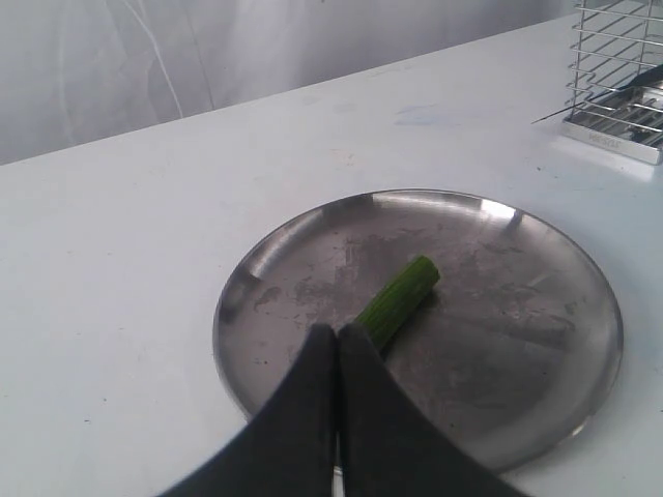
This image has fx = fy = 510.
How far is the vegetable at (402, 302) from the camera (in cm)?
33.6
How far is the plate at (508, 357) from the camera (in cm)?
31.8
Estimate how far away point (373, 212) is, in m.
0.436
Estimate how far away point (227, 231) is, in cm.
44.7
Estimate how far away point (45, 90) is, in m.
0.662
